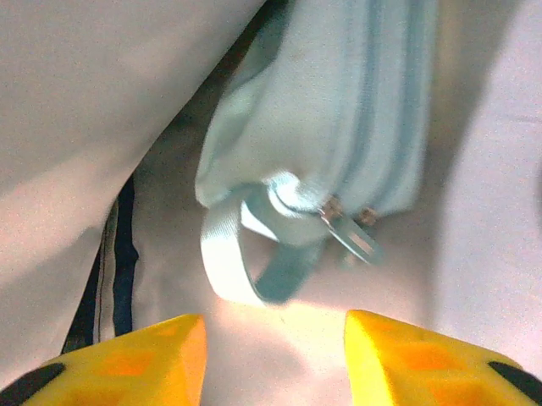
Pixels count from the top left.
depth to the surface at x=479, y=44 = 14.5 cm
the surface at x=469, y=370 z-depth = 6.0 cm
the surface at x=191, y=361 z distance from camera = 8.1 cm
real distance the surface at x=191, y=361 to the surface at x=369, y=335 = 4.3 cm
the surface at x=118, y=388 distance from viewpoint = 5.8 cm
measured depth of the surface at x=369, y=335 = 7.5 cm
